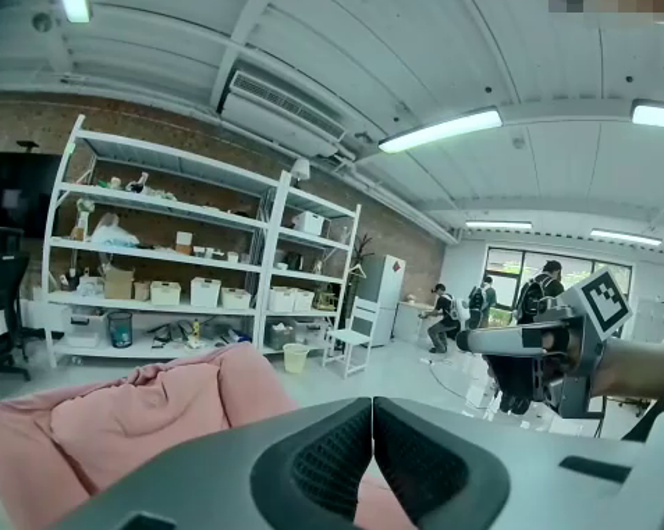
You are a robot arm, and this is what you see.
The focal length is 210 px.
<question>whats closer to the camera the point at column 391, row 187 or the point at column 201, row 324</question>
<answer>The point at column 201, row 324 is in front.</answer>
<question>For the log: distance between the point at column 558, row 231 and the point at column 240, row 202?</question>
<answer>Straight line: 6.09 m.</answer>
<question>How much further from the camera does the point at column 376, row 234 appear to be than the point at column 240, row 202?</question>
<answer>Approximately 1.45 m.</answer>
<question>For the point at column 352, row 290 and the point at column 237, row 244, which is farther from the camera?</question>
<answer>The point at column 352, row 290, it's more distant.</answer>
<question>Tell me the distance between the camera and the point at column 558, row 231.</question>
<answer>Estimated at 3.05 m.</answer>
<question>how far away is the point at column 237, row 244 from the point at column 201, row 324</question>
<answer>It comes to 1.08 m.</answer>
